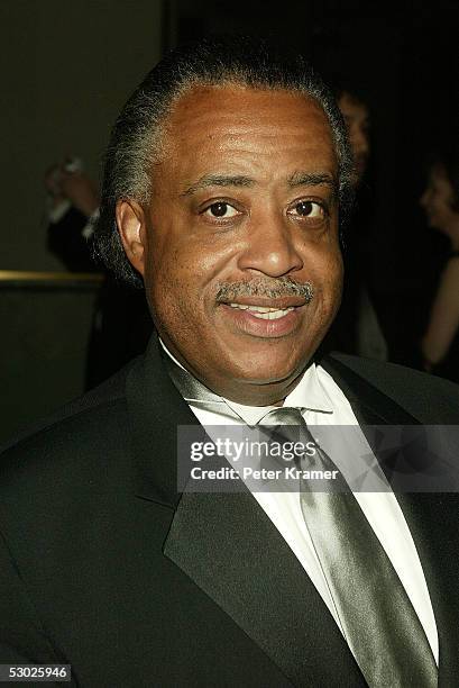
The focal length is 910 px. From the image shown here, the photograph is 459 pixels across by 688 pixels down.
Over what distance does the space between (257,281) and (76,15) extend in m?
3.49

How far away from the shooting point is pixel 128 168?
1206 mm

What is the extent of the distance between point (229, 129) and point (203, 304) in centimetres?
21

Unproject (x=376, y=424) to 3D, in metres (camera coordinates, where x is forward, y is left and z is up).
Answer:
(1.32, -0.21, -0.12)

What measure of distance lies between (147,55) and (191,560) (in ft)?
11.7

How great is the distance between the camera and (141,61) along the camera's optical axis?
166 inches

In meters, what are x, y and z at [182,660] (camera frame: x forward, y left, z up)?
(1.02, 0.05, -0.35)

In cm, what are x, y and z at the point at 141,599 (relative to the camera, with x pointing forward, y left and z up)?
(103, 10, -29)

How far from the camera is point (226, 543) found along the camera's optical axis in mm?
1092

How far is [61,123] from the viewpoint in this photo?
4.23 metres

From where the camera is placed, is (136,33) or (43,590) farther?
(136,33)

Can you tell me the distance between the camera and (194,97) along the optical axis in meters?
1.13

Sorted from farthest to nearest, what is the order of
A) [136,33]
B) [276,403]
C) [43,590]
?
1. [136,33]
2. [276,403]
3. [43,590]

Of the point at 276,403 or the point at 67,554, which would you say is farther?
the point at 276,403

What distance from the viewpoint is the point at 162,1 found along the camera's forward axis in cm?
422

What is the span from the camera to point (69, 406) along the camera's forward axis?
124cm

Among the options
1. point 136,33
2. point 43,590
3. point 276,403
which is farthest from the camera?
point 136,33

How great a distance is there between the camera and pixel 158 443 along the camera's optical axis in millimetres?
1150

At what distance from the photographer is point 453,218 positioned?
2.83 m

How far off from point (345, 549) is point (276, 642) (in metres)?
0.15

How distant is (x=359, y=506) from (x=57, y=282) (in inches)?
90.0

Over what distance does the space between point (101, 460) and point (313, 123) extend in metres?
0.50
